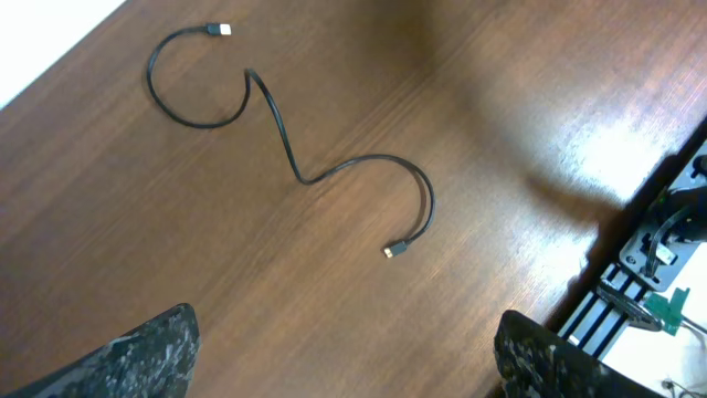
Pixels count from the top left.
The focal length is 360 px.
Should the TCP slide left or right to align with the small connector at (x=399, y=248)?
Answer:
right
What is the projected distance from the fingertips to the small connector at (x=399, y=248) along the approach direction (centimeters)? Just the number.
Answer:
31.8
